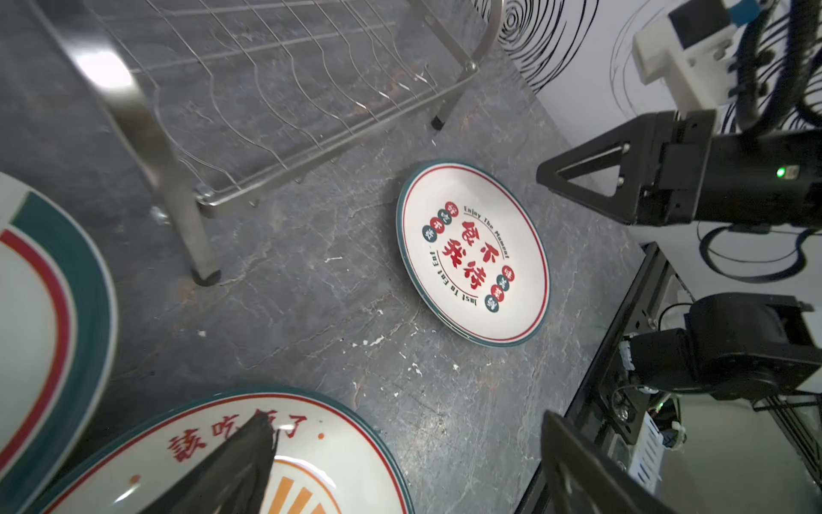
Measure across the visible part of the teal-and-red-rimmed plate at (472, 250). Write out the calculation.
True span: about 19.6 cm
Edges: (428, 164), (518, 344)
Span in the image = sqrt((518 - 428)^2 + (344 - 164)^2) = 201 px
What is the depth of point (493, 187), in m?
0.363
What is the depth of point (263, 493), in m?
0.088
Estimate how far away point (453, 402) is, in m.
0.248
